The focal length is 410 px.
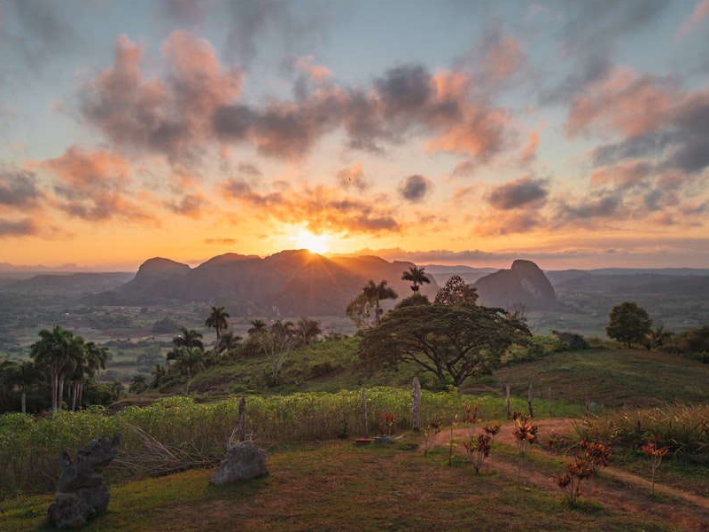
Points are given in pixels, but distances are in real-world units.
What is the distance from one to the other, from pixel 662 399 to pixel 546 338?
28314mm

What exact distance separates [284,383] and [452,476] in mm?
33161

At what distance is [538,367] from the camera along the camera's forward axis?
122 ft

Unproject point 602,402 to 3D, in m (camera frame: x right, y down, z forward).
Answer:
(15.53, 8.68, 25.90)

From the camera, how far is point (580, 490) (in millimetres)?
10375

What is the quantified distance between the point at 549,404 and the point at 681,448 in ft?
34.4

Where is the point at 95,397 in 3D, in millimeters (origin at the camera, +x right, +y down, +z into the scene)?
(-34961, 17929, 52734)

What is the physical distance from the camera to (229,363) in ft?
204

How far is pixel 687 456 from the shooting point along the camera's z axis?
497 inches

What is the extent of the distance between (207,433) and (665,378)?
3263 cm

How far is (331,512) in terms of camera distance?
9.05m

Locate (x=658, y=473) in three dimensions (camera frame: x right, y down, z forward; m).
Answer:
(8.74, 6.03, 11.89)

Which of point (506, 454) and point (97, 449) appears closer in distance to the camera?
point (97, 449)

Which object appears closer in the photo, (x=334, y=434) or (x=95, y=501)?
(x=95, y=501)

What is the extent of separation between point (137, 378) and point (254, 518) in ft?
240

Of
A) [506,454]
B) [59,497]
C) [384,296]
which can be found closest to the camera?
[59,497]

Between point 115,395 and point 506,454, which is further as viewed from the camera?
point 115,395

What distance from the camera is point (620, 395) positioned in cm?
2635

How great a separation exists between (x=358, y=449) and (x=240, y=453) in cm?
480

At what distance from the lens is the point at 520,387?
102 feet

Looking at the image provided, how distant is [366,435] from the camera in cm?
1628

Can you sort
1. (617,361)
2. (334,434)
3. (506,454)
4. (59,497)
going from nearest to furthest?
(59,497)
(506,454)
(334,434)
(617,361)

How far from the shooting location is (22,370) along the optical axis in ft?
146
